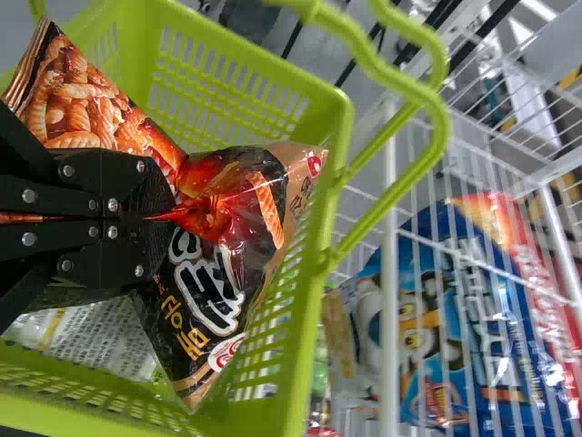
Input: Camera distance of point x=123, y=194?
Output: roughly 135 mm
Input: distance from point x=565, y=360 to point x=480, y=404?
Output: roughly 94 mm
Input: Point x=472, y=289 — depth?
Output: roughly 399 mm
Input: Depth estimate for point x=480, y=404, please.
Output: roughly 357 mm
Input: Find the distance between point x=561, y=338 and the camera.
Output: roughly 363 mm
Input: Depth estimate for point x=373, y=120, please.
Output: roughly 420 mm
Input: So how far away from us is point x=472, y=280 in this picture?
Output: roughly 402 mm
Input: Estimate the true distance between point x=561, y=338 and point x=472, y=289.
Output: roughly 93 mm
